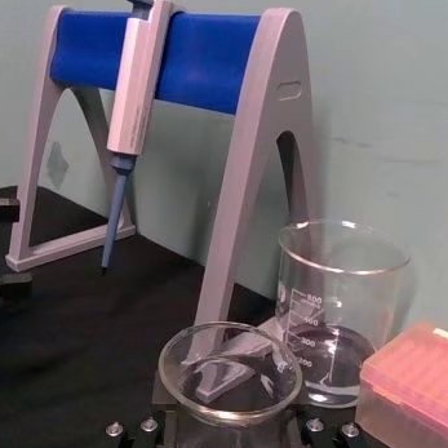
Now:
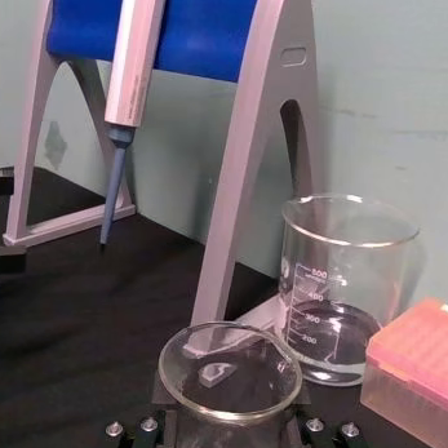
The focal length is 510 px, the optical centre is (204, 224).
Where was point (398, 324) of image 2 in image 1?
[391, 347]
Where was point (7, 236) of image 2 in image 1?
[9, 258]
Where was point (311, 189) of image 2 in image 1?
[307, 213]
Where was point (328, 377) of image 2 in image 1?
[324, 399]
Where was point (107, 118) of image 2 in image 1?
[110, 146]
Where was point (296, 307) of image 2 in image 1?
[292, 331]
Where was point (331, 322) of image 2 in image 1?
[326, 343]
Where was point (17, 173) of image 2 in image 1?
[21, 197]
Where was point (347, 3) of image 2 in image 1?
[341, 37]
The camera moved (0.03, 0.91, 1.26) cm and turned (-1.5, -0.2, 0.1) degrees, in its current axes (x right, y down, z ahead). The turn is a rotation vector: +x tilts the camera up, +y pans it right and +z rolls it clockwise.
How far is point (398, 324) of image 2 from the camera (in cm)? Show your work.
In image 1: (391, 347)
Lens distortion: small
Corrected for the turn = (391, 347) rotated by (1.5, 0.2, -0.1) degrees = (392, 333)
Parallax in y = 333 - 324 = 9 px, too small to triangulate
Depth by eye: about 35.2 cm
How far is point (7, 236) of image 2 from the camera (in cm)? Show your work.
In image 1: (9, 258)
Lens distortion: small
Corrected for the turn = (9, 258) rotated by (1.5, 0.2, -0.1) degrees = (11, 245)
Parallax in y = 245 - 236 = 9 px, too small to triangulate
Depth by eye: about 55.6 cm
